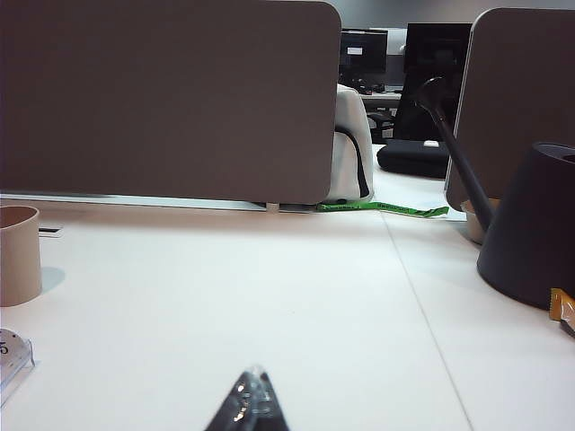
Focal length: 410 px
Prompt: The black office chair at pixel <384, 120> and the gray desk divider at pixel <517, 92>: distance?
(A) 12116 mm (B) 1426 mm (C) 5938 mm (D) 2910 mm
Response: (D)

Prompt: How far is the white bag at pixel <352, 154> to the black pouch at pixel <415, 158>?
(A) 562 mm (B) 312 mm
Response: (B)

